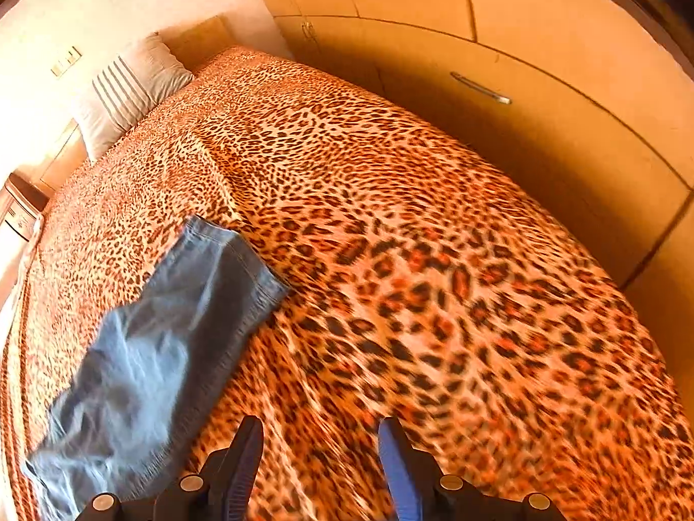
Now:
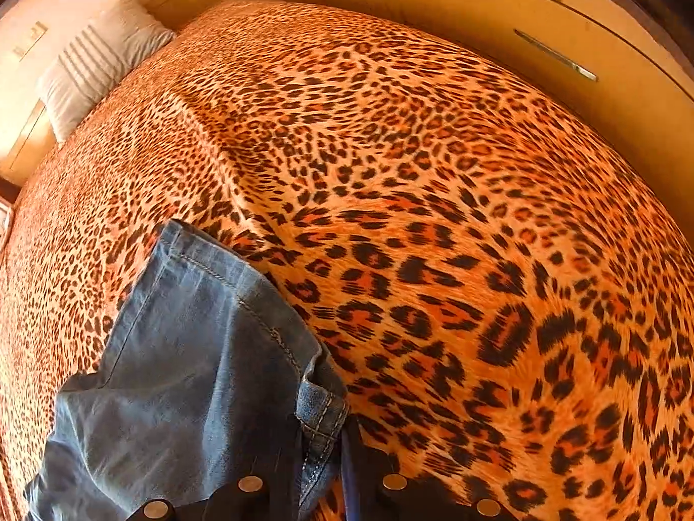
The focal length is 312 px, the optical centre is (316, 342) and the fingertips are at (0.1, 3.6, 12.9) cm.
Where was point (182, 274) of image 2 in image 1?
[197, 242]
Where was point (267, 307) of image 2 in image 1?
[239, 246]
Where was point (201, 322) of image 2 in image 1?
[204, 262]
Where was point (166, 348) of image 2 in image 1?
[183, 279]
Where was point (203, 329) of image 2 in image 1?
[204, 265]
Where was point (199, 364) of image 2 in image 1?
[201, 282]
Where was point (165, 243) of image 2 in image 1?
[190, 227]
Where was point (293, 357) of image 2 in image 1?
[249, 268]
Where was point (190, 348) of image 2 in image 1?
[196, 275]
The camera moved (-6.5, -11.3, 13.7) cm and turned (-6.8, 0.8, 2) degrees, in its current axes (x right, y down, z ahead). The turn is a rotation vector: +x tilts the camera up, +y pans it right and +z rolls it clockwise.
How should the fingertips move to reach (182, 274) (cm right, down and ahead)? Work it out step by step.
Same point in image 1: (197, 242)
Lens distortion: too large to triangulate
Depth by eye: about 18.6 cm
Right of the camera: about -8.8 cm
Down from the camera: about -4.4 cm
From the fingertips = (right, down, depth) - fingertips = (-8.8, -4.4, 18.6) - (0.1, 3.6, 12.9) = (-8.9, -8.0, 5.7) cm
Between the fingers? no
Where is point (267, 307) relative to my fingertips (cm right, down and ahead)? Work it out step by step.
Same point in image 1: (239, 246)
Lens distortion: too large to triangulate
Depth by eye: about 15.5 cm
Right of the camera = (x - centre x) * depth / focal length = (267 - 316) * 15.5 / 312 = -2.4 cm
Down from the camera = (y - centre y) * depth / focal length = (307 - 342) * 15.5 / 312 = -1.7 cm
From the fingertips = (right, down, depth) - fingertips = (-2.4, -1.7, 15.5) - (0.1, 3.6, 12.9) = (-2.5, -5.3, 2.6) cm
Between the fingers? no
